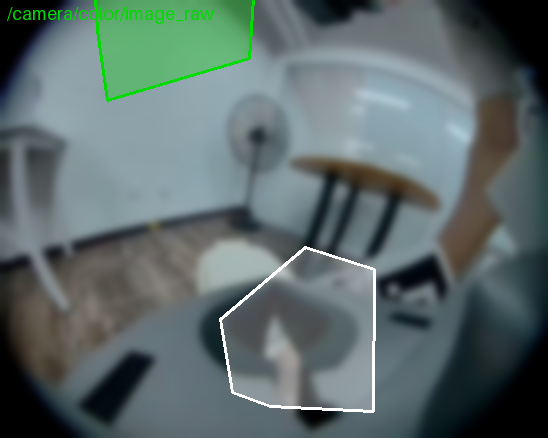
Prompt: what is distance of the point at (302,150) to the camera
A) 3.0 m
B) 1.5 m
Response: B)

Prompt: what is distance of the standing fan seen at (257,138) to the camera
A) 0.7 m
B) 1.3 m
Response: B)

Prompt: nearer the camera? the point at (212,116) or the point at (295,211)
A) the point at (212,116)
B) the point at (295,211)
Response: A)

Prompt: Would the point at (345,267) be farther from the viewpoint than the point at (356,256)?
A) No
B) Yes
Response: A)

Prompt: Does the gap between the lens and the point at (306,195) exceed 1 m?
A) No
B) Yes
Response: B)

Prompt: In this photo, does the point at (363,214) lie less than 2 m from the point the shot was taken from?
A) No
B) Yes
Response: B)

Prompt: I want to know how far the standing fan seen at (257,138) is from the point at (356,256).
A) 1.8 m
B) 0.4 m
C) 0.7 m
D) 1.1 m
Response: A)

